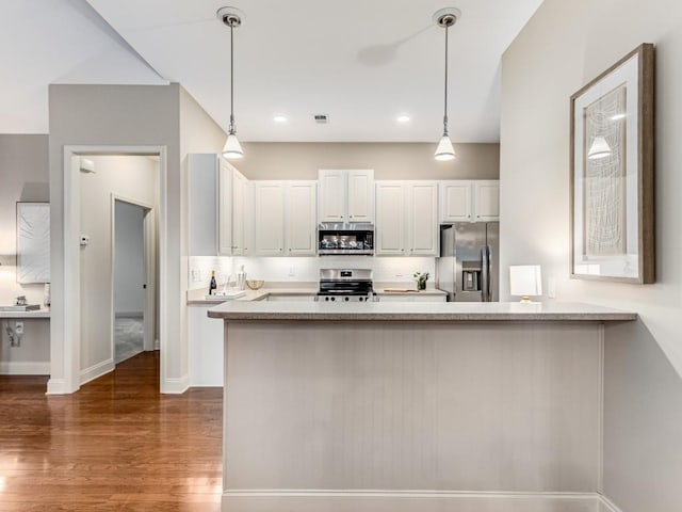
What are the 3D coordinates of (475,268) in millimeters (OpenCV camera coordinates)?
(1587, 144, 4547)

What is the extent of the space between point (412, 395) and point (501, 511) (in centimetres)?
74

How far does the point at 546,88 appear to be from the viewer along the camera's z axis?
2436mm

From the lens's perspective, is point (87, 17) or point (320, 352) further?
point (87, 17)

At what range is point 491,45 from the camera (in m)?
2.96

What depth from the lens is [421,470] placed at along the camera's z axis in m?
2.03

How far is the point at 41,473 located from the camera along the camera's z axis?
2385 mm

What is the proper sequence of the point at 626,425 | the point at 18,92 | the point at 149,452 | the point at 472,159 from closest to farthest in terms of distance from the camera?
1. the point at 626,425
2. the point at 149,452
3. the point at 18,92
4. the point at 472,159

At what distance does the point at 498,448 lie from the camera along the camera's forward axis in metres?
2.01

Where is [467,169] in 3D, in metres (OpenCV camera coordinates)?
(1.78, -1.23, 5.45)

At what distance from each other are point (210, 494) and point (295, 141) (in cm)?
441

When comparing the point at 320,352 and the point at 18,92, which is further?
the point at 18,92

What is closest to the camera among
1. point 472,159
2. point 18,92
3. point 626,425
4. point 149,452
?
point 626,425

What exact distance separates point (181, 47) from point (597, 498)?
400 centimetres

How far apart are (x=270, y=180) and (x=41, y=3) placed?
2.87 metres

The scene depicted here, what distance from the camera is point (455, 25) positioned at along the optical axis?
8.91 feet

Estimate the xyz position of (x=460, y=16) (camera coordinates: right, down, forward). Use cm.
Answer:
(81, -162, 262)

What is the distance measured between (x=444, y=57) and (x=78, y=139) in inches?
138

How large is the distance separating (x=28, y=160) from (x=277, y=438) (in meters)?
4.65

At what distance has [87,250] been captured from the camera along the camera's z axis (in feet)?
13.9

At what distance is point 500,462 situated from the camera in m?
2.01

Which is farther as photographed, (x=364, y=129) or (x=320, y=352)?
(x=364, y=129)

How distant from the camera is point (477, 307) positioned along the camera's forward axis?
1.96 m
